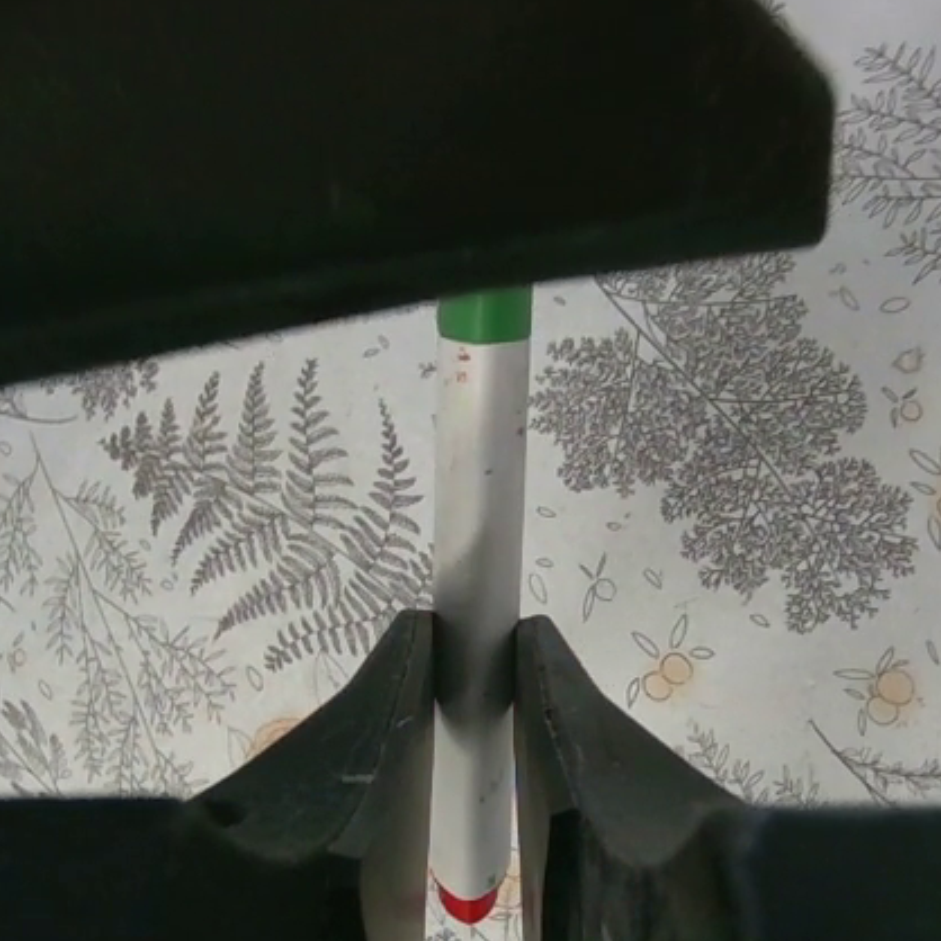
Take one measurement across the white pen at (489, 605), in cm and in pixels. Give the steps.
Physical size ≈ 1.2 cm
Opposite edges: (436, 605), (519, 606)
Size in pixels = √((519 - 436)² + (606 - 605)²) = 83 px
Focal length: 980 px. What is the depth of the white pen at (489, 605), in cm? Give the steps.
Distance = focal length · physical size / size in pixels = 980 · 1.2 / 83 = 14.2 cm
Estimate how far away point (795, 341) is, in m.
0.28
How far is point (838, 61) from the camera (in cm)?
27.0
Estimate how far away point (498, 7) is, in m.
0.06
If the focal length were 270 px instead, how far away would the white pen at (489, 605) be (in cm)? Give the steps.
Distance = focal length · physical size / size in pixels = 270 · 1.2 / 83 = 3.9 cm
